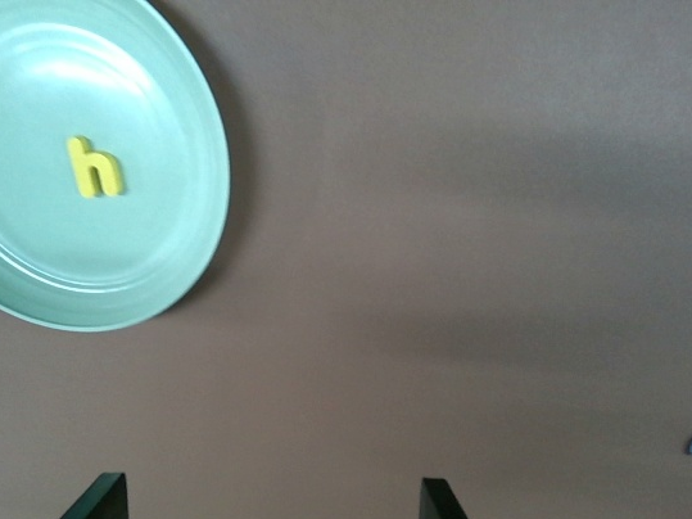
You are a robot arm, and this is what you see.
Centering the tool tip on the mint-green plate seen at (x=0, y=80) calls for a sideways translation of 0.159 metres left.
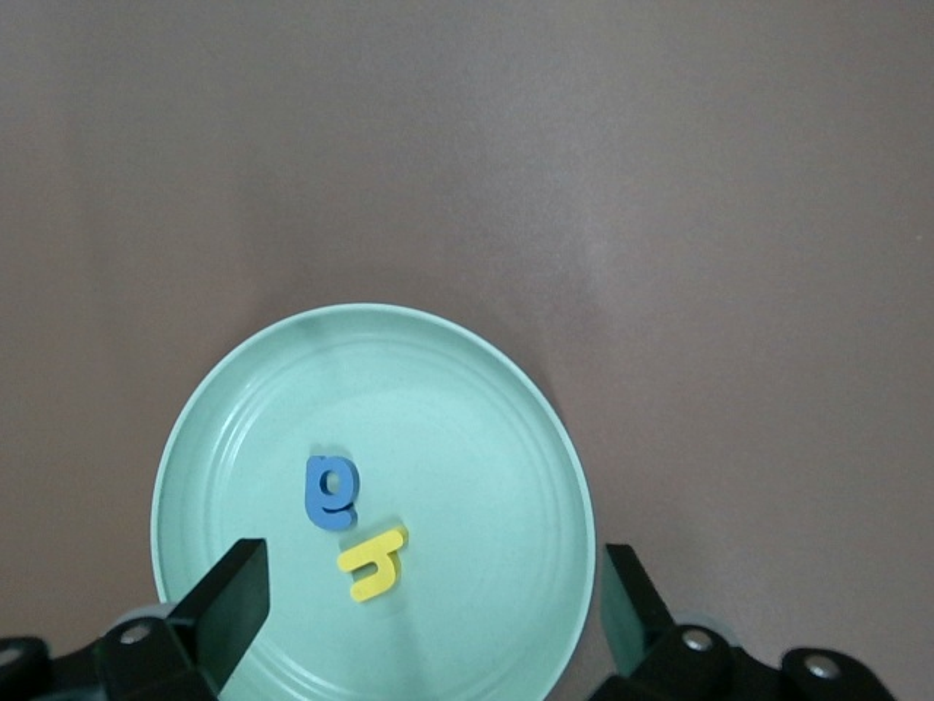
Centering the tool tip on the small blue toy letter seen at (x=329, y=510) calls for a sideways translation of 0.056 metres left.
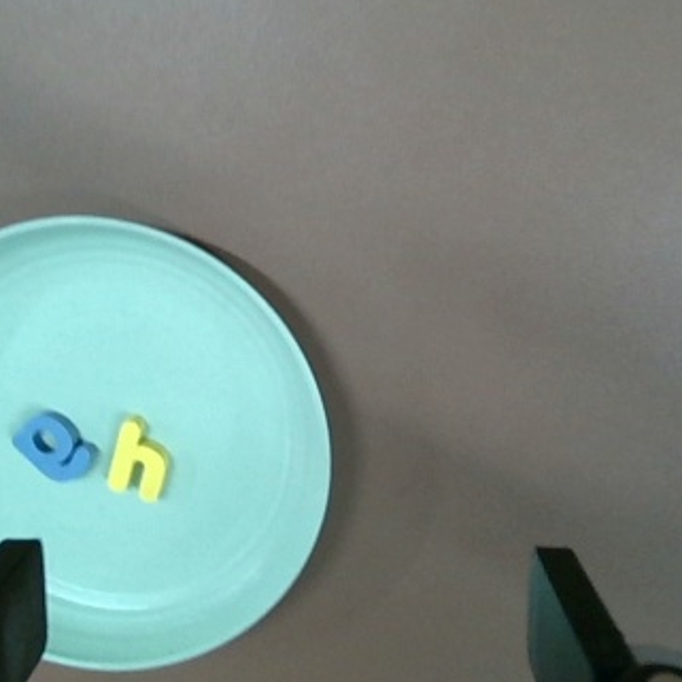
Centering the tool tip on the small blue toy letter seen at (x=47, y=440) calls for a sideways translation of 0.121 metres left.
